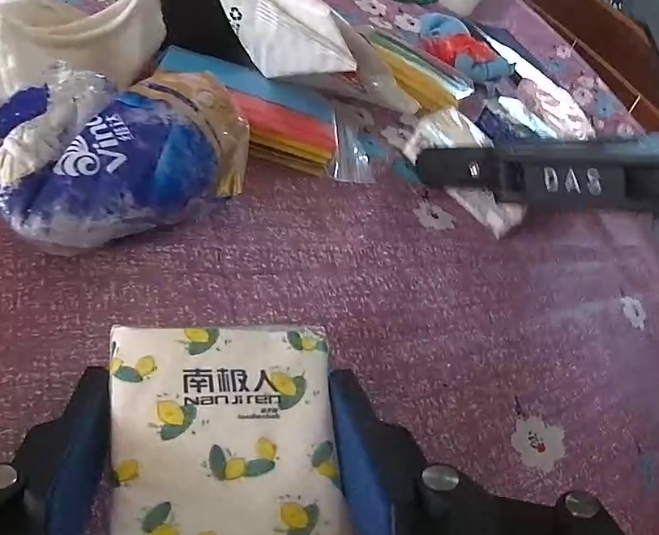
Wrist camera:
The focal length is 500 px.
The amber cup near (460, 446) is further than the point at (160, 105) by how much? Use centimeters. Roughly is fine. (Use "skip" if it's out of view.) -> skip
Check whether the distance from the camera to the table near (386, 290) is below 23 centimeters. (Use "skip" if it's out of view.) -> Yes
